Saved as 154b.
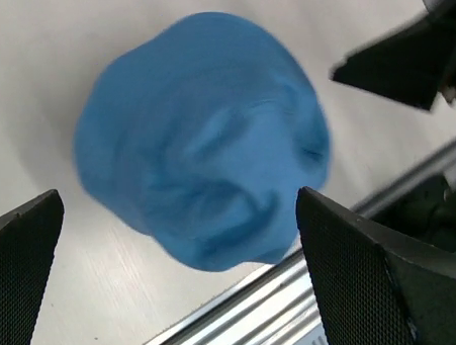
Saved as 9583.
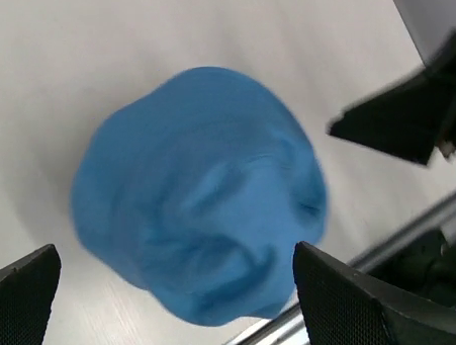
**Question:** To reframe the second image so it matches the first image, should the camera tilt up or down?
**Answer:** Down.

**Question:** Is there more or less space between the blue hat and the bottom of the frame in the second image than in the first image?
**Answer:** Less.

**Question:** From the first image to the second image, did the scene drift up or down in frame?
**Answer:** Down.

